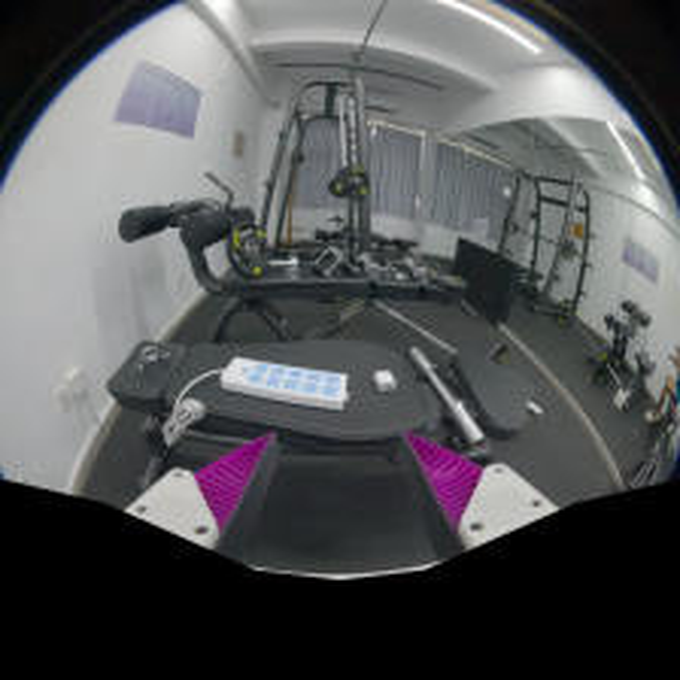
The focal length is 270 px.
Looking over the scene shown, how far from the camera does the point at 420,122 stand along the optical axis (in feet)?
10.773

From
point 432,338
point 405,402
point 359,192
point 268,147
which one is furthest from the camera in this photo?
point 268,147

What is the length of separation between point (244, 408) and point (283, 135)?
2.307m

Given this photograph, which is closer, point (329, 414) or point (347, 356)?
point (329, 414)

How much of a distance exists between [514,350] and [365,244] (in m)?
1.692

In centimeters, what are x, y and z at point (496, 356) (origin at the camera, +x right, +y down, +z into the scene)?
(79.7, 9.0, 118.9)

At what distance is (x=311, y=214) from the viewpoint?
4.293m

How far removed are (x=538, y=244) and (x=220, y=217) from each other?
5600mm

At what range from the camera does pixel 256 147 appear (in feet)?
9.687

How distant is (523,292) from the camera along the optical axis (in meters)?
3.815

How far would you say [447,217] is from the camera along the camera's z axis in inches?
175.62

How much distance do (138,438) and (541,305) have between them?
14.780 feet

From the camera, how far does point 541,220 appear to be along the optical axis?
149.89 inches

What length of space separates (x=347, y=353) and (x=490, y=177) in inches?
219.07

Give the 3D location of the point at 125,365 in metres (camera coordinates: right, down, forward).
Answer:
(-0.655, 0.082, 0.606)

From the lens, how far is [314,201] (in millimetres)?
4186

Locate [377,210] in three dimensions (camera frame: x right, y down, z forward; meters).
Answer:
(0.679, -2.314, 4.382)

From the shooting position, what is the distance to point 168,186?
1.237 meters

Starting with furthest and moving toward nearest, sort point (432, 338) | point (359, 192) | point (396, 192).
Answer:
point (396, 192)
point (359, 192)
point (432, 338)

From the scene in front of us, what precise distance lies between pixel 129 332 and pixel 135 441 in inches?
24.04

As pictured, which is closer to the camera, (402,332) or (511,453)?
(511,453)

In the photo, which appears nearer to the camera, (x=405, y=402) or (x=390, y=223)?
(x=405, y=402)

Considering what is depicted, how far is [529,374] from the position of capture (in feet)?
5.556
